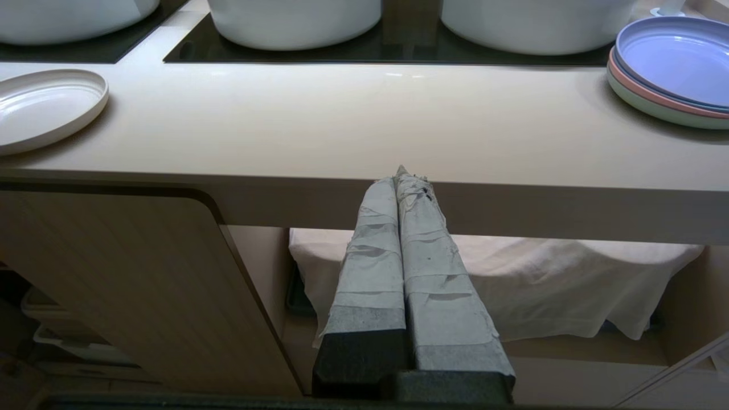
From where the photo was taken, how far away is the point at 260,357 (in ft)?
2.649

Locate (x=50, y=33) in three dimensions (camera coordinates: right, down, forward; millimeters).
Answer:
(-554, -305, 631)

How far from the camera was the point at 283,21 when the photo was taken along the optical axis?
1.847 feet

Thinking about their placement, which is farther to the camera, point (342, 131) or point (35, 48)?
point (35, 48)

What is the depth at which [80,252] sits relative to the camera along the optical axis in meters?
0.547

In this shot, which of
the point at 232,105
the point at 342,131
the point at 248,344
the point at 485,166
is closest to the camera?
the point at 485,166

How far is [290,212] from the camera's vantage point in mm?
438

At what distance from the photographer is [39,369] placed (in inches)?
42.31

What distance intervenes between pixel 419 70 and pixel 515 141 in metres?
0.206

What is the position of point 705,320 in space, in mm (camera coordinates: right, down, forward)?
(642, 215, 681)

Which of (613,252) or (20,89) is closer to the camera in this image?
(20,89)

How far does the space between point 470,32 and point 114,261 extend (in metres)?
0.673

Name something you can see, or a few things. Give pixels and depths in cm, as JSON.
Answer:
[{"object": "white cloth", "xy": [569, 267], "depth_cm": 65.2}]

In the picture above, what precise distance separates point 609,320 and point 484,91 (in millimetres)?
548

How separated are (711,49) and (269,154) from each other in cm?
60.2

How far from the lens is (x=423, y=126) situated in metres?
0.457

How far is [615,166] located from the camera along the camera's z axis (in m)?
0.395

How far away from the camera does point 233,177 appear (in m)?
0.404
